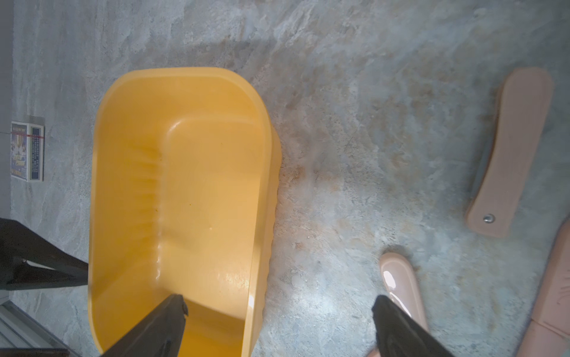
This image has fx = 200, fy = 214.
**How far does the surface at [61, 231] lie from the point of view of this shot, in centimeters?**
From the lens, the surface at [61, 231] is about 34.0 centimeters away.

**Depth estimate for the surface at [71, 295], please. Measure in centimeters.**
From the lens, the surface at [71, 295] is about 33.4 centimeters away.

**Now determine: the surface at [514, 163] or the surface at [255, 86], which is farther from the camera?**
Between the surface at [514, 163] and the surface at [255, 86], the greater distance from the camera belongs to the surface at [255, 86].

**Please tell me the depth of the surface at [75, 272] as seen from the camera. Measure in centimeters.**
The distance between the camera and the surface at [75, 272] comes out to 19.3 centimeters.

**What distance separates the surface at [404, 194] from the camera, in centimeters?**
The distance between the lens and the surface at [404, 194] is 15.8 centimeters.

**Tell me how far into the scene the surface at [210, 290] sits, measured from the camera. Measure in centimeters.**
The surface at [210, 290] has a depth from the camera of 22.1 centimeters.

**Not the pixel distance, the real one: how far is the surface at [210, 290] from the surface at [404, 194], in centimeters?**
The 3D distance between the surface at [210, 290] and the surface at [404, 194] comes to 21.2 centimeters.

